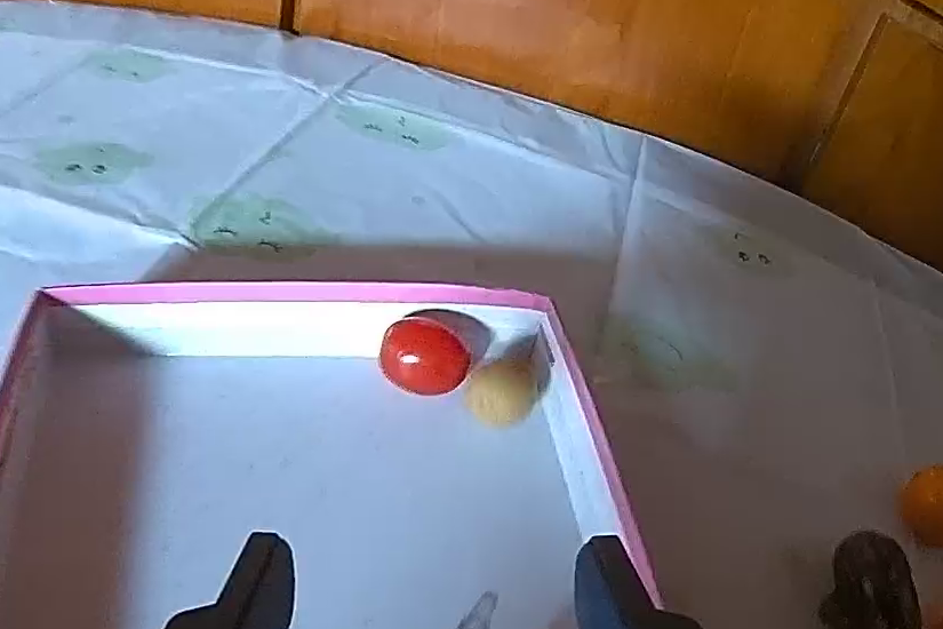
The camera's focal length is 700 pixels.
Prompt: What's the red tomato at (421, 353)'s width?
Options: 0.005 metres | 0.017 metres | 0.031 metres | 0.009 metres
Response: 0.031 metres

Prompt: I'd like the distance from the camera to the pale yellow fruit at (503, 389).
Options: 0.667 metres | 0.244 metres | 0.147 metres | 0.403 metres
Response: 0.244 metres

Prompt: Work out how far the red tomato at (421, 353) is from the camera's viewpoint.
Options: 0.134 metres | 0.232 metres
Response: 0.232 metres

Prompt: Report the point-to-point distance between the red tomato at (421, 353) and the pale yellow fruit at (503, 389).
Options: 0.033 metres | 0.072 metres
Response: 0.033 metres

